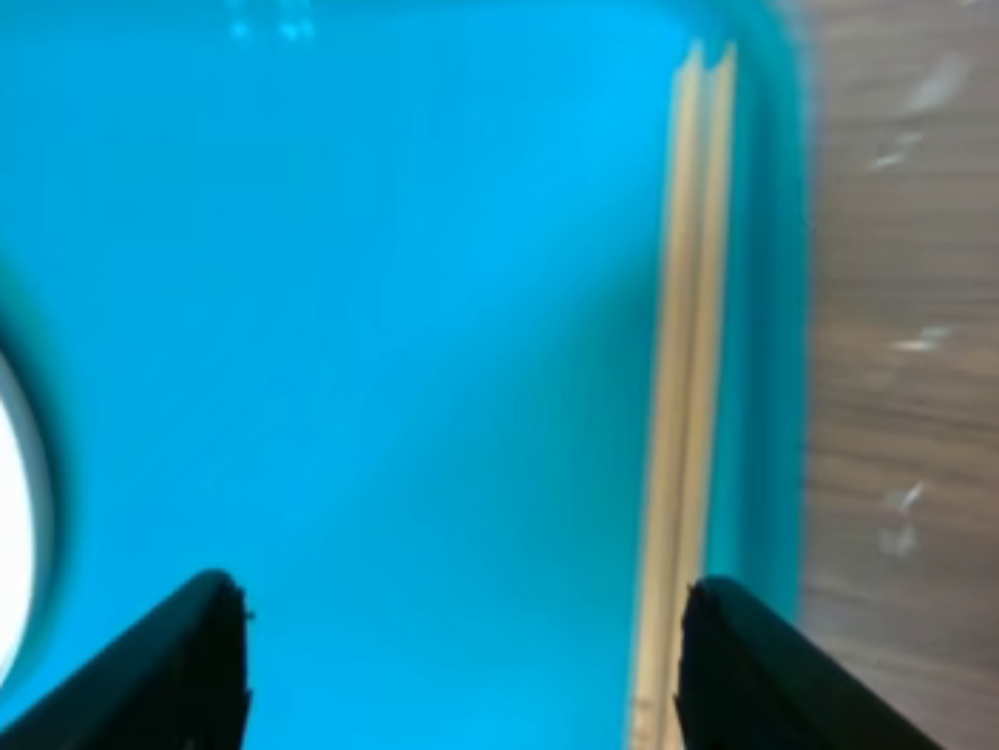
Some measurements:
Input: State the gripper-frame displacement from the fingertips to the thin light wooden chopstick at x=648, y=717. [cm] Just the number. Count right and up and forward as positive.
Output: (5.0, -13.8, 10.7)
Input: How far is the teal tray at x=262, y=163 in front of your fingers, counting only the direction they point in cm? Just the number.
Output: 18.9
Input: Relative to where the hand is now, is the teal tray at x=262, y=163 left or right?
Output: left
